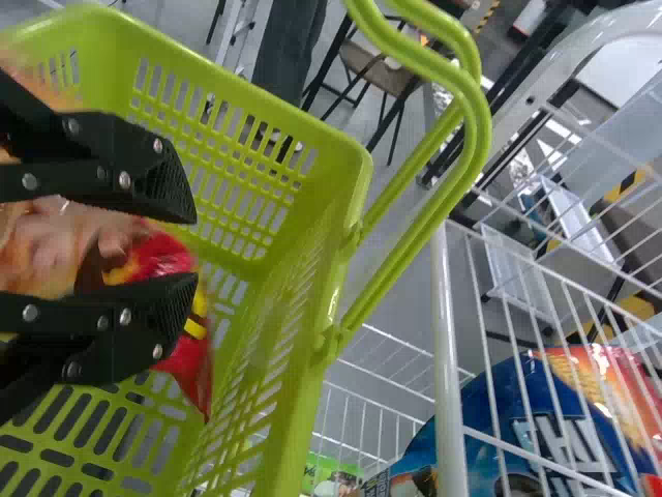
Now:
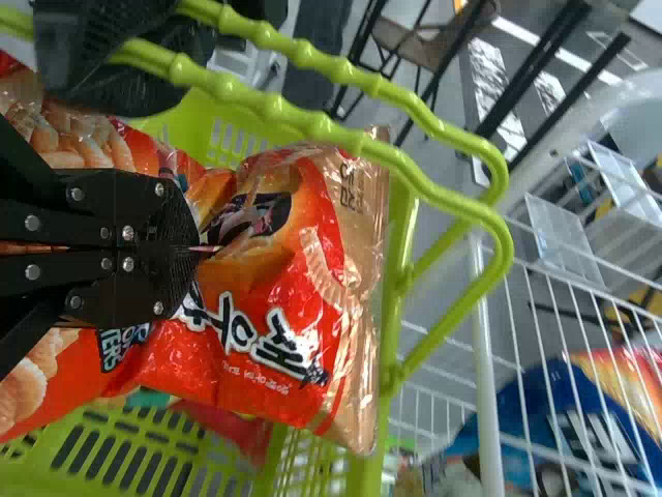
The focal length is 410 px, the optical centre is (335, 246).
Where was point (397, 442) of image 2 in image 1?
[338, 466]
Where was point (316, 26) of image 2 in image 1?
[284, 40]
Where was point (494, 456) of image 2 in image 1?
[460, 454]
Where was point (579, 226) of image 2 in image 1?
[531, 259]
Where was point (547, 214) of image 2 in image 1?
[502, 246]
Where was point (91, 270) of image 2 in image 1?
on the gripper
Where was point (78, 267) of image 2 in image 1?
on the gripper
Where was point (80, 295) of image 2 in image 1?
on the gripper
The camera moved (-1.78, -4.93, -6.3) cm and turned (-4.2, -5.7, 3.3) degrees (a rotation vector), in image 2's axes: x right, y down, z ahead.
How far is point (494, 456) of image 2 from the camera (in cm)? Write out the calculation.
In image 1: (460, 454)
Lens distortion: small
Without the rotation = (460, 454) rotated by (4.2, 5.7, -3.3) degrees = (512, 416)
Disparity in y = 416 - 456 = -40 px
Pixels from centre = 416 - 246 = 170 px
Depth = (focal length * move down - pixels from centre * move ahead) / disparity = (410 * (-4.93) - 170 * (-6.3)) / (-40) = (-2021.3 - (-1071)) / (-40) = -950.3 / (-40) = 23.8 cm
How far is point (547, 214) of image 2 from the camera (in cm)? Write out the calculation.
In image 1: (502, 246)
Lens distortion: small
Without the rotation = (502, 246) rotated by (4.2, 5.7, -3.3) degrees = (551, 204)
Disparity in y = 204 - 214 = -10 px
Pixels from centre = 204 - 246 = -42 px
Depth = (focal length * move down - pixels from centre * move ahead) / disparity = (410 * (-4.93) - (-42) * (-6.3)) / (-10) = (-2021.3 - 264.6) / (-10) = -2285.9 / (-10) = 228.6 cm
